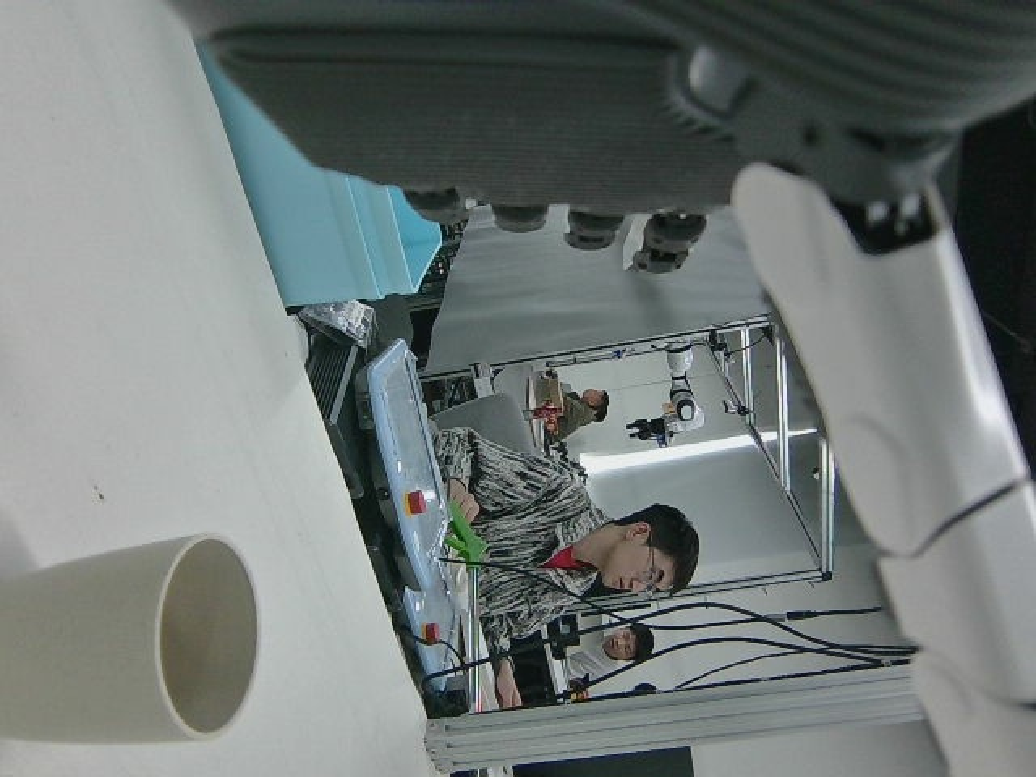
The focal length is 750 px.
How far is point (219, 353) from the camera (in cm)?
54.9
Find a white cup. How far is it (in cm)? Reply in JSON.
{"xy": [127, 646], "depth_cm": 26.0}
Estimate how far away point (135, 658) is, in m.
0.259
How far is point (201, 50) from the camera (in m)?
0.583
